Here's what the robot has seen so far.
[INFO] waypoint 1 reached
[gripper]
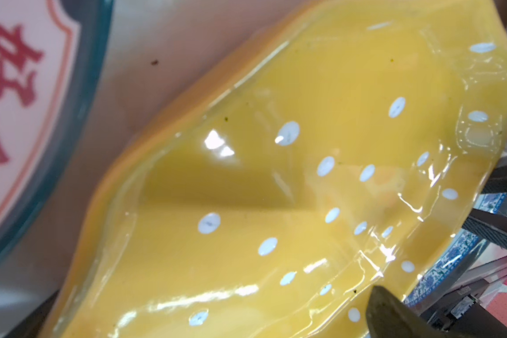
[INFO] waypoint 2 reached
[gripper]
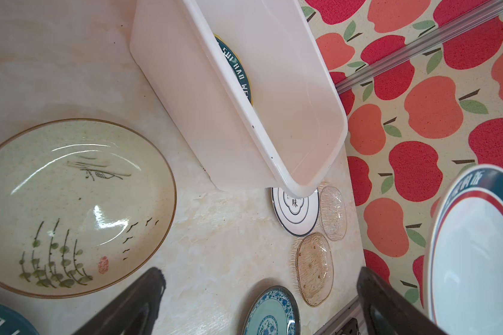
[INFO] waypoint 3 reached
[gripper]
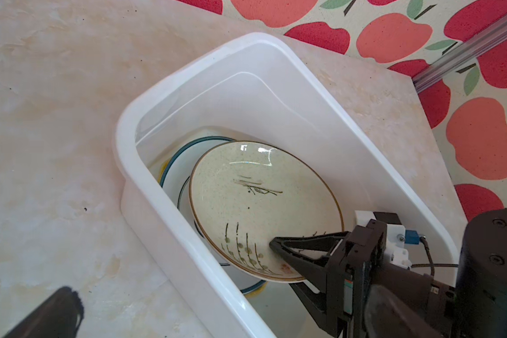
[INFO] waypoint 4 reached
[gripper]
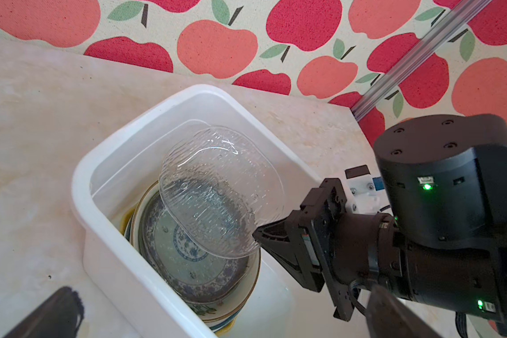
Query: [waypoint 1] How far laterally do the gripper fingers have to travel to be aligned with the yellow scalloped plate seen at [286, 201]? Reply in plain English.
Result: The left-right offset of the yellow scalloped plate seen at [286, 201] with respect to the end effector is 26mm right.
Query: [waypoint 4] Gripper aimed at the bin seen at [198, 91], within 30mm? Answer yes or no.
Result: no
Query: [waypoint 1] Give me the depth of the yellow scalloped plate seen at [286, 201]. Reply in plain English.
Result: The picture puts the yellow scalloped plate seen at [286, 201] at a depth of 113mm.
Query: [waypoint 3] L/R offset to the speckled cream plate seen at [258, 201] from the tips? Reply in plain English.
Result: The lateral offset of the speckled cream plate seen at [258, 201] from the gripper fingertips is 48mm right.
